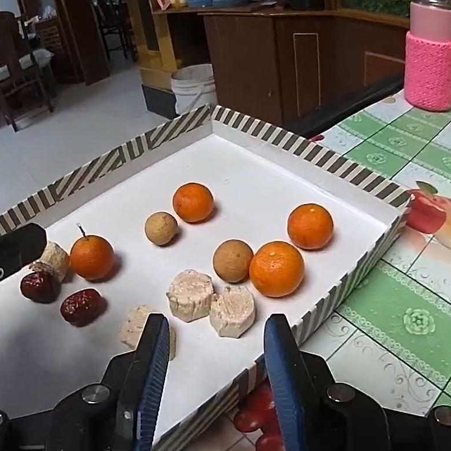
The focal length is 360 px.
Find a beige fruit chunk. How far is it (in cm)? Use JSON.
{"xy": [190, 293], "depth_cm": 21.3}
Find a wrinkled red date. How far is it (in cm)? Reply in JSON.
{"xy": [80, 308], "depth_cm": 21.7}
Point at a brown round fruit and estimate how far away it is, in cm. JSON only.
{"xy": [231, 256], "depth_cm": 22.2}
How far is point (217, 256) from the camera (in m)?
0.228
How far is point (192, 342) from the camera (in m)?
0.206
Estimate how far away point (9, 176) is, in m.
2.096
